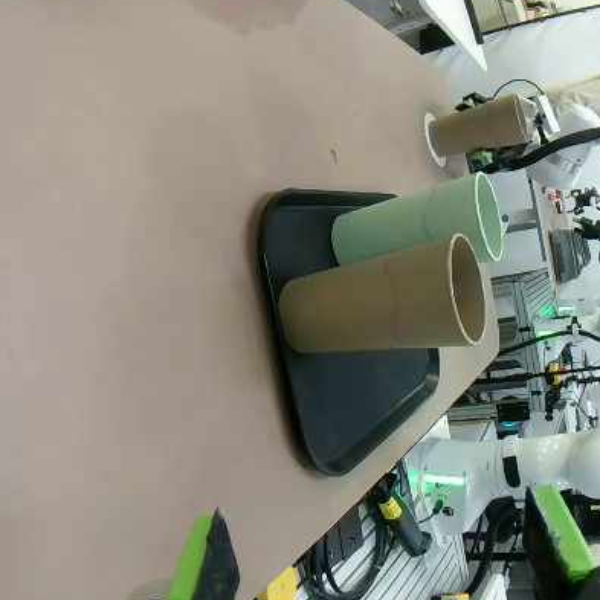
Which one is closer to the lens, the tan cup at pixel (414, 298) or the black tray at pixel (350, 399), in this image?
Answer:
the tan cup
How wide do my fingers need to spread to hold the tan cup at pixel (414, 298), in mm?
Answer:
~70 mm
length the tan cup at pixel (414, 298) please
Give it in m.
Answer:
~0.169 m
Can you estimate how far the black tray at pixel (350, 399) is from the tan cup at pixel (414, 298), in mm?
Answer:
~189 mm
